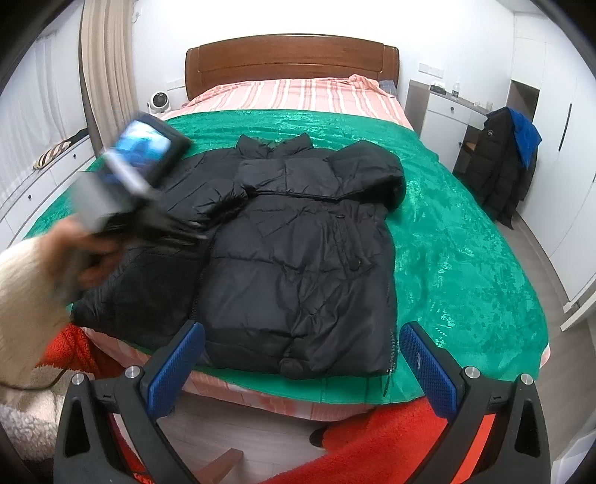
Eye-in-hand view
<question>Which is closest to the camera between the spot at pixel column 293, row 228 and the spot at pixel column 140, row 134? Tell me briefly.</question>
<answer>The spot at pixel column 140, row 134, it seems.</answer>
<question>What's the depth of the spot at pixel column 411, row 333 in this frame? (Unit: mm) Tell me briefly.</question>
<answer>Depth: 96 mm.</answer>
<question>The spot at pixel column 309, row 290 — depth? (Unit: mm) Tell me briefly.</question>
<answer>It's about 267 mm away.</answer>
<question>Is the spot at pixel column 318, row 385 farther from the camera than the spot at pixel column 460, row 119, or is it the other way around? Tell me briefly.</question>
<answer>the spot at pixel column 460, row 119</answer>
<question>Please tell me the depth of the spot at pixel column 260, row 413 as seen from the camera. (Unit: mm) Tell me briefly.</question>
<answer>632 mm, roughly.</answer>
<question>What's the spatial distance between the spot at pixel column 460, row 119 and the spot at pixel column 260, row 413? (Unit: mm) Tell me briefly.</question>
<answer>That's roughly 2164 mm.</answer>
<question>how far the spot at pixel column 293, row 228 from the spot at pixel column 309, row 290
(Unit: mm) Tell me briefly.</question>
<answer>Best guess: 97 mm.</answer>
